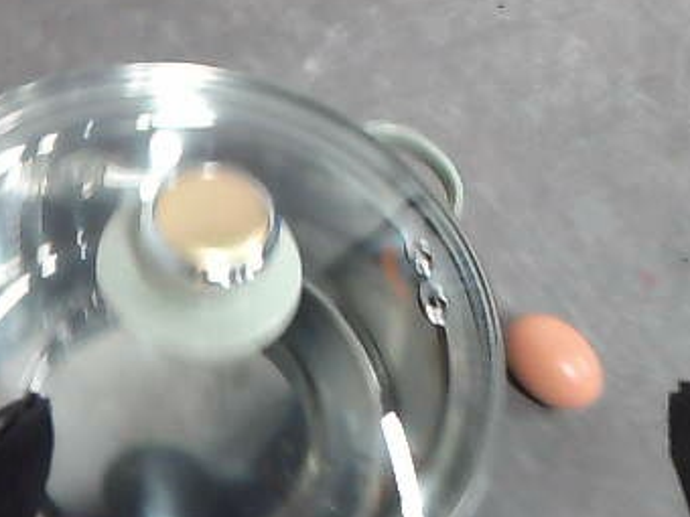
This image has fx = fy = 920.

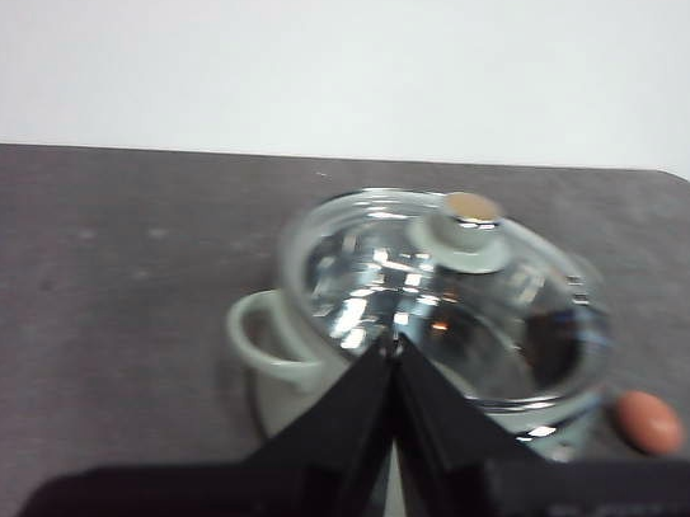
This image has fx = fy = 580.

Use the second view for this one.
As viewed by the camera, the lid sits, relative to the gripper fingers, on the right.
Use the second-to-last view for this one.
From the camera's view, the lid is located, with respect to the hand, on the left.
